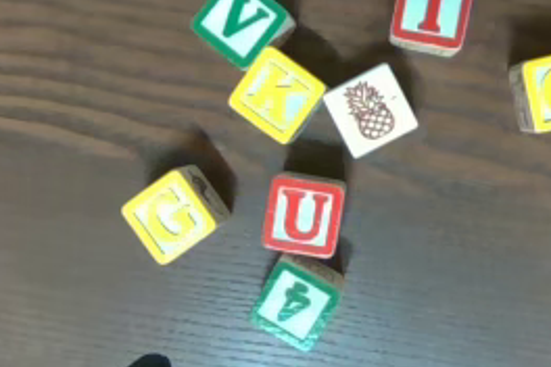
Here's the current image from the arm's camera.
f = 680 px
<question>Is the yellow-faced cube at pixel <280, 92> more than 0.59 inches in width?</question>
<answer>yes</answer>
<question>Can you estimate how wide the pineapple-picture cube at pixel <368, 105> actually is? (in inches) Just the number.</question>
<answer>1.2</answer>
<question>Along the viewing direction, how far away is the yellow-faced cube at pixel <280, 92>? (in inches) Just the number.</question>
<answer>11.0</answer>
